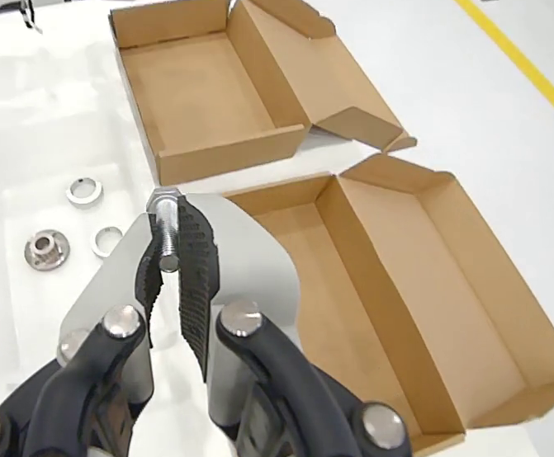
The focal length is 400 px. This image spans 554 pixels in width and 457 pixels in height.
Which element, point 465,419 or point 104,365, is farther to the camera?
point 465,419

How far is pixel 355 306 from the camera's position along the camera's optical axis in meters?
0.518

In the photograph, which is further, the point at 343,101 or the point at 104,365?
the point at 343,101

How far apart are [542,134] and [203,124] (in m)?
1.755

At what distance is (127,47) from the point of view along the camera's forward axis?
654 mm

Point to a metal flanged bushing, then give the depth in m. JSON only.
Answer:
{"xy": [44, 249], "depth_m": 0.459}

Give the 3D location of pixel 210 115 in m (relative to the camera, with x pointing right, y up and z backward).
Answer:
(-0.113, 0.177, -0.618)

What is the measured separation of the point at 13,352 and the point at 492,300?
0.625m

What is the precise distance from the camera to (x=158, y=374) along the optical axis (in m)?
0.433

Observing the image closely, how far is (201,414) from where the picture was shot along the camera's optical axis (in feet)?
1.394

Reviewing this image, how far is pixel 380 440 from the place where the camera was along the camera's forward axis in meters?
0.073

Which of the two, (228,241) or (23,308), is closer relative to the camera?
(228,241)

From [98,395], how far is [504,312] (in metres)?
0.624

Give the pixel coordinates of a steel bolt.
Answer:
(167,227)

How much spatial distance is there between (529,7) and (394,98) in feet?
4.005

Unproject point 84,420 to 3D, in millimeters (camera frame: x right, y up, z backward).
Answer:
(-34, -34, -64)

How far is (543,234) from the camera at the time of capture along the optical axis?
1576 mm

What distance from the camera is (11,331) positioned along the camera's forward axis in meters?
0.415

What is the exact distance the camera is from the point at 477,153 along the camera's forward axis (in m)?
1.709
